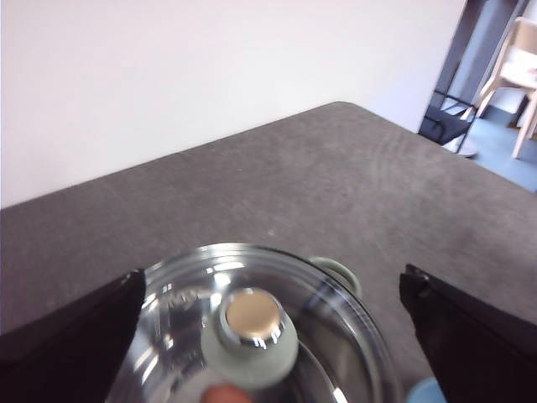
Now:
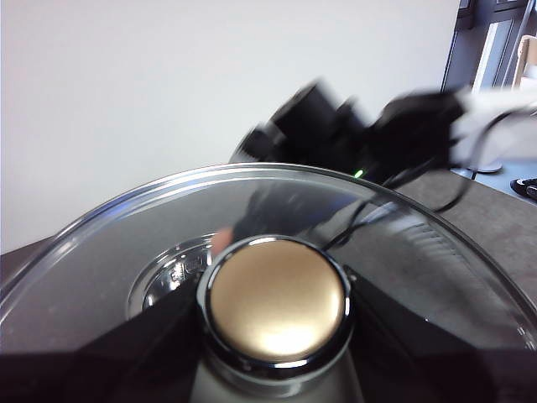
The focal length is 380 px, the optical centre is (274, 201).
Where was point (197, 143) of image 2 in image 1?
[179, 104]
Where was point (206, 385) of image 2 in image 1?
moved
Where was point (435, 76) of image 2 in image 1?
[442, 48]
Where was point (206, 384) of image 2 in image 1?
moved
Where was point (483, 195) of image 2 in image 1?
[518, 196]
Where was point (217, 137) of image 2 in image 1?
[205, 97]
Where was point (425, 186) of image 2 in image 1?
[453, 181]
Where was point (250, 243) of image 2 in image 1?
moved
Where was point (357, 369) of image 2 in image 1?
on the gripper
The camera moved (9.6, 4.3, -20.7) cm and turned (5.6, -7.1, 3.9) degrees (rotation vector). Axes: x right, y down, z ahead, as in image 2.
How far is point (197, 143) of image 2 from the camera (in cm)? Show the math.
Same point in image 1: (179, 104)
Lens distortion: small
Corrected for the turn = (179, 104) rotated by (-5.6, 7.1, -3.9) degrees = (224, 149)
Parallax in x = 224 − 197 = 27 px
Pixels from centre = 224 − 274 = -50 px
Depth = (focal length × move right − pixels from centre × move ahead) / parallax = (380 × 9.6 − (-50) × (-20.7)) / 27 = (3648 − 1035) / 27 = 2613 / 27 = 96.8 cm
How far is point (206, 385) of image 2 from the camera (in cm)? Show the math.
Same point in image 1: it moved, so can't triangulate
Depth by eye ≈ 9.9 cm
